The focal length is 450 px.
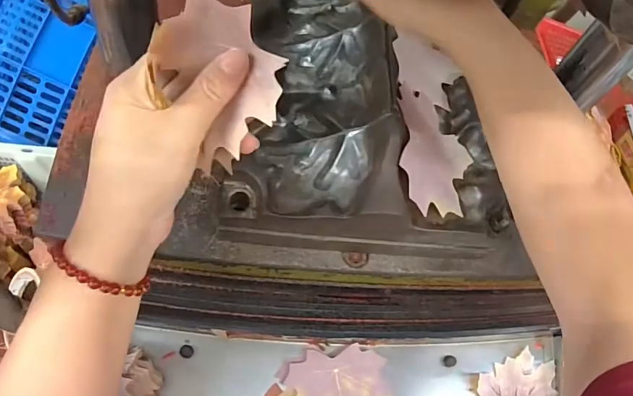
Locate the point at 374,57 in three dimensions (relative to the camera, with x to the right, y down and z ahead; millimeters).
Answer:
(40, -96, 294)

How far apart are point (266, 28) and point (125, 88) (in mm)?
152

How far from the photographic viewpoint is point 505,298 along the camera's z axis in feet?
1.23

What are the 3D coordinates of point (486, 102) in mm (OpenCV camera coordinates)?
(95, -52, 231)

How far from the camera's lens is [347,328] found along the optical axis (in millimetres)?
365

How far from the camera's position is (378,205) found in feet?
0.85

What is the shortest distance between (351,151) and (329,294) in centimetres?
13.3

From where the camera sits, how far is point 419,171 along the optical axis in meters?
0.28

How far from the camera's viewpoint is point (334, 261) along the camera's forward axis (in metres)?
0.32

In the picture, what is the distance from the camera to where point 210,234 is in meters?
0.31

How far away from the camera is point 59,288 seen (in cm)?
18.8

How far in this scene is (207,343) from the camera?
38.3 cm

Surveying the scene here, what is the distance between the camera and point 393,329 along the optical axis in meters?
0.37

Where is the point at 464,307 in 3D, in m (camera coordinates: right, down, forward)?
(0.131, 0.099, 0.374)
